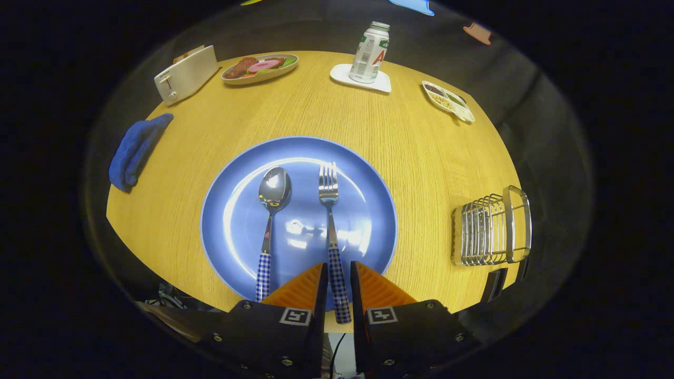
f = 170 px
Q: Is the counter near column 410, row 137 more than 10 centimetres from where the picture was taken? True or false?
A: true
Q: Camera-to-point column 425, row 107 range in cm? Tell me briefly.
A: Maybe 31.4 centimetres.
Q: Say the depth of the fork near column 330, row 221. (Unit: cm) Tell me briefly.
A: 17.8 centimetres from the camera.
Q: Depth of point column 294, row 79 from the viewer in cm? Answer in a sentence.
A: Point column 294, row 79 sits about 29.5 centimetres away.
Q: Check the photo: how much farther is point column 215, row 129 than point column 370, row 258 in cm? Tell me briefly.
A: Something like 5.2 centimetres.
